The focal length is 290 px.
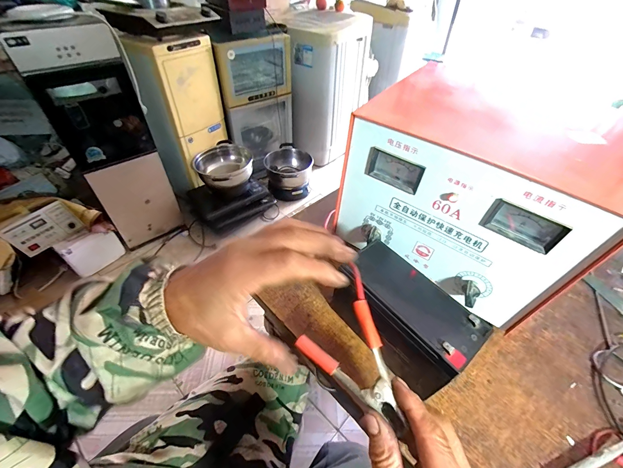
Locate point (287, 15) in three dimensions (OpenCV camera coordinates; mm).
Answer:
(-132, -1203, 1622)

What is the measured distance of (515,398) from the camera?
0.34 metres

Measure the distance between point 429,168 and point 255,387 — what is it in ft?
1.67

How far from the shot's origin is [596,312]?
41.7 cm

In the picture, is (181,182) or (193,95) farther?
(181,182)

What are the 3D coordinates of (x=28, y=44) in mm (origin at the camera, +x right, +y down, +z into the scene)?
(-743, -496, 772)

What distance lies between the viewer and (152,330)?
9.62 inches

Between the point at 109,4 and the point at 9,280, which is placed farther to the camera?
the point at 9,280

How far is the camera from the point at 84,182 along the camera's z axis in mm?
1245

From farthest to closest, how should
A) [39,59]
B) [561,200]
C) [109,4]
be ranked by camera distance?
1. [109,4]
2. [39,59]
3. [561,200]

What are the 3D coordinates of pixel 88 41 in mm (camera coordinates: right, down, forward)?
(-657, -566, 865)

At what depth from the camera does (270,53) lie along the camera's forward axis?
1.44m

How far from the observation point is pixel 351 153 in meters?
0.35

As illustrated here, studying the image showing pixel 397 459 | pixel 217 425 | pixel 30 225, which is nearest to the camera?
pixel 397 459

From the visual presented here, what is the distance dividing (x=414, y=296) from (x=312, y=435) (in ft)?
2.87

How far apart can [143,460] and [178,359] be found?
34.8 centimetres

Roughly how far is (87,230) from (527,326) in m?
1.52

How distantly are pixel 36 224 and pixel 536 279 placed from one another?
151.0cm

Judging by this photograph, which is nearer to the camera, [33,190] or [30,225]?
[30,225]

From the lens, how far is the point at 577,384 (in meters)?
0.35

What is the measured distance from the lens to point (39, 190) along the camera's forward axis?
4.355 feet

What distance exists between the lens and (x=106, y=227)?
51.36 inches

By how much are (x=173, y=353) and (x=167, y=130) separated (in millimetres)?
1305
